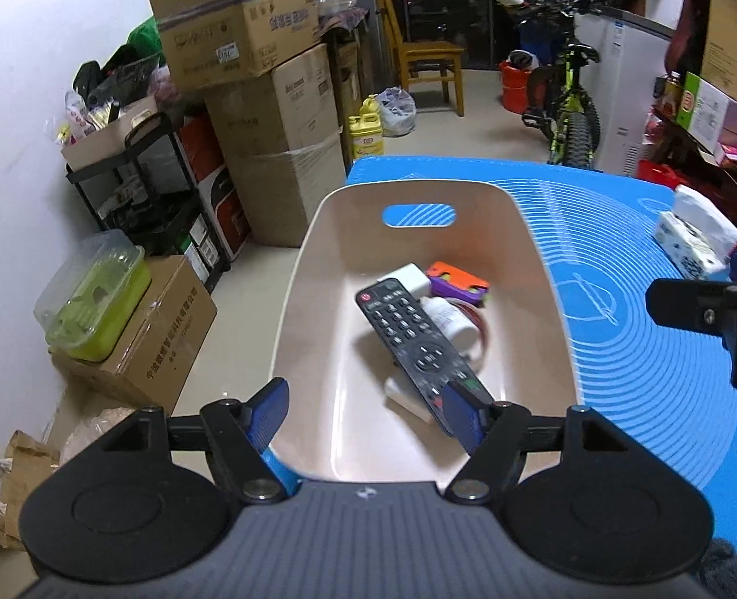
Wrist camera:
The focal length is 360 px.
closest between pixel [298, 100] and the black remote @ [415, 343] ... The black remote @ [415, 343].
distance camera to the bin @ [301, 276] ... 30.0 centimetres.
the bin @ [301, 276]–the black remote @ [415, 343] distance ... 11.4 centimetres.
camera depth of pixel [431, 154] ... 159.2 centimetres.
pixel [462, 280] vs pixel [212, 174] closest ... Pixel [462, 280].
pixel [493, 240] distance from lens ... 38.0 centimetres.
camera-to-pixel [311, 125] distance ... 100.7 centimetres.
